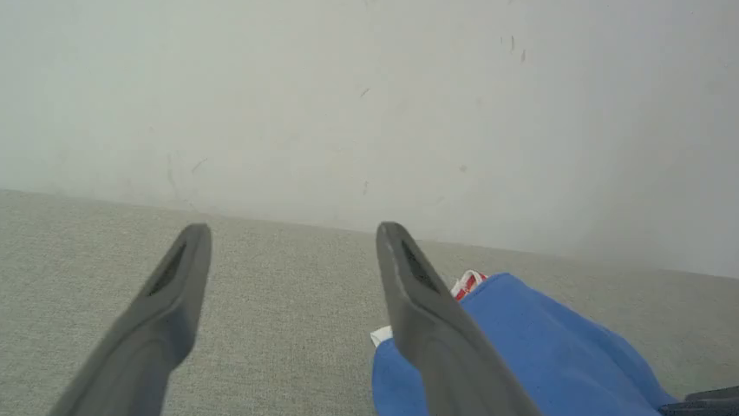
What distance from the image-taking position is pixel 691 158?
648mm

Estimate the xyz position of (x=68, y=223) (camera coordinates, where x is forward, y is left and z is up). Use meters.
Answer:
(0.353, 0.271, -0.016)

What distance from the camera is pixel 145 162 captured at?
0.54 m

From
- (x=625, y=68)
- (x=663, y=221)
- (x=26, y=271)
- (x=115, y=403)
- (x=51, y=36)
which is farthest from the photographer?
(x=663, y=221)

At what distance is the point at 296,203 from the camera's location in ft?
1.96

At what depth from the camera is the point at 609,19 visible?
528 mm

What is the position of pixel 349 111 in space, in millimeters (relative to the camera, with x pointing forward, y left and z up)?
(541, 27, 121)

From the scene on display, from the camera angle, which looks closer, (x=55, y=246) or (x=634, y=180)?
(x=55, y=246)

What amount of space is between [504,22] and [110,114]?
497 mm

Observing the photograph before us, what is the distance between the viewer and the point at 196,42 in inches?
18.58

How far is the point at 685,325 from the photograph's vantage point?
0.42m

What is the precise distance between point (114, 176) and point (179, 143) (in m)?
0.11

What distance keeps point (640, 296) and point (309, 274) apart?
327 millimetres

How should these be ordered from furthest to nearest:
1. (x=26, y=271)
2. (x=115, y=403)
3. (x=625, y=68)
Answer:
1. (x=625, y=68)
2. (x=26, y=271)
3. (x=115, y=403)

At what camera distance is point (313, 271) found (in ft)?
1.19

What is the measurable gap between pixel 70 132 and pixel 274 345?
437 mm

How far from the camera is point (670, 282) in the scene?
51.1cm

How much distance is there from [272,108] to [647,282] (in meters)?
0.46

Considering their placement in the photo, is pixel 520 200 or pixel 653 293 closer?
pixel 653 293

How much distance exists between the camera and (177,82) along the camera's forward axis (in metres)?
0.49

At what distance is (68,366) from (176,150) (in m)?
0.36

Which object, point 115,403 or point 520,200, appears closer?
point 115,403

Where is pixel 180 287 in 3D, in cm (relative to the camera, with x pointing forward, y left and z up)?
(8.0, 3.6, -1.6)
